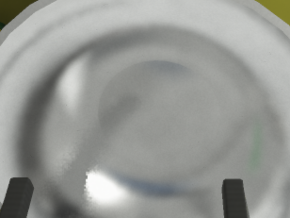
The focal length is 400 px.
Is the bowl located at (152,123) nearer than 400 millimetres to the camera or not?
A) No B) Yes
B
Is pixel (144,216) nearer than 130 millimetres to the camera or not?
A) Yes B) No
B
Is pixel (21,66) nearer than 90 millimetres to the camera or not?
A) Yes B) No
B
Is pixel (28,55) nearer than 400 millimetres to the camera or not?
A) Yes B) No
A
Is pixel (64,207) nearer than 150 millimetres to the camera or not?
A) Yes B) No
B
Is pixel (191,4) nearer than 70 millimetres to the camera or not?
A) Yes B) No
B
